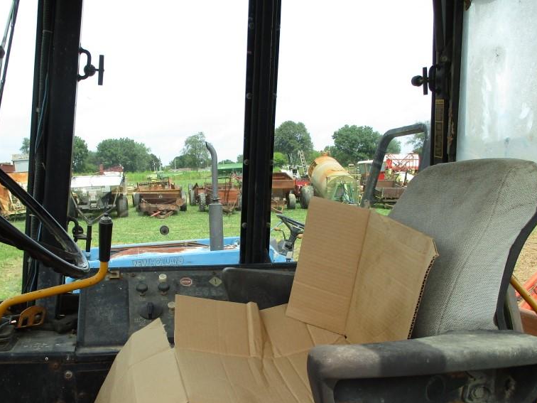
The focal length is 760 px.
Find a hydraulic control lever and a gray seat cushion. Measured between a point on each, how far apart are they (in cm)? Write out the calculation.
Hydraulic control lever: at (71, 285), depth: about 142.7 cm
Gray seat cushion: at (472, 237), depth: about 113.4 cm
Offset across the image: about 65.1 cm
Depth offset = 142.7 - 113.4 = 29.3 cm
Straight-line distance = sqrt(offset across the image^2 + depth offset^2) = sqrt(65.1^2 + 29.3^2) = 71.4 cm
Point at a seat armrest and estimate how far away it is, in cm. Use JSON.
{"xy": [428, 356], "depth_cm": 95.7}
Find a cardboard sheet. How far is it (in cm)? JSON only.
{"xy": [248, 369], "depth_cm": 129.7}
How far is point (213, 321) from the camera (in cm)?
141.3
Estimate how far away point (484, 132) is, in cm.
146.2
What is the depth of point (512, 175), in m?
1.13
